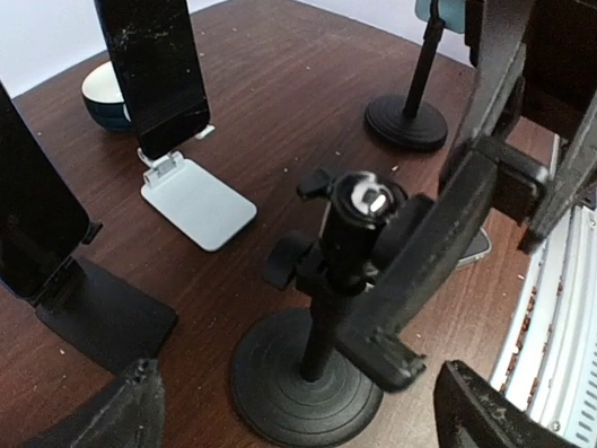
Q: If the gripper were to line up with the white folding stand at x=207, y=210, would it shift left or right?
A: left
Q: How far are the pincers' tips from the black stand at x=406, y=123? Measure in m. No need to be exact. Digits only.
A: 0.41
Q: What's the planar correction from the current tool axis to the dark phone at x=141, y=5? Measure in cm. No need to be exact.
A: left by 11, up by 11
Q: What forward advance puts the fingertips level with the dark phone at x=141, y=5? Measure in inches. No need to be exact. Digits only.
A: 8
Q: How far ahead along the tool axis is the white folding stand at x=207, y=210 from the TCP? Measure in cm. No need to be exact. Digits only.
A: 25
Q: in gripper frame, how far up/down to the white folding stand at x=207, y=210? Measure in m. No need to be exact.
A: down by 0.08
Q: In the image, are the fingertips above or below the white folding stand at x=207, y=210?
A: below
